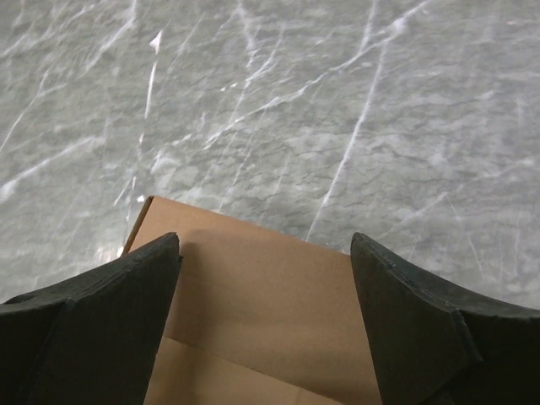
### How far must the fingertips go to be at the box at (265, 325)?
36 millimeters

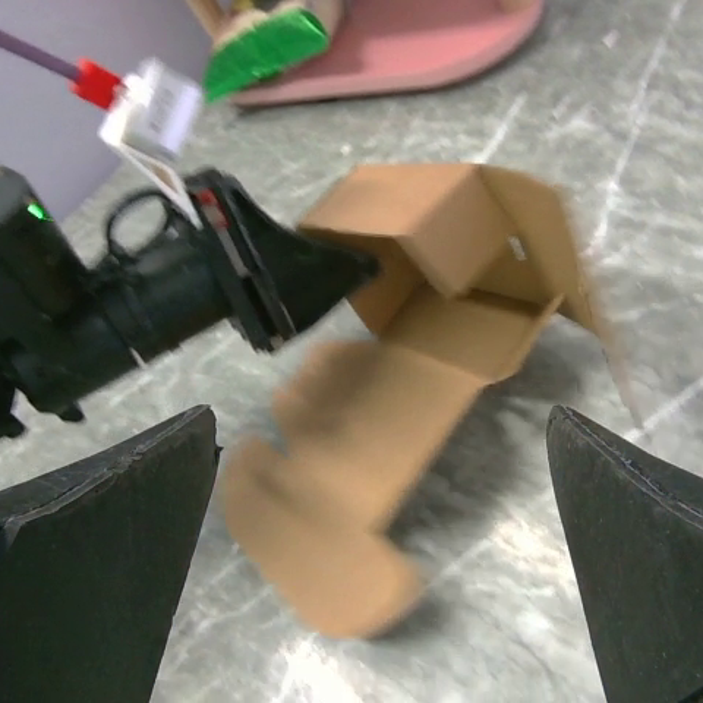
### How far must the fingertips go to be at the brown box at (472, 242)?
167 millimeters

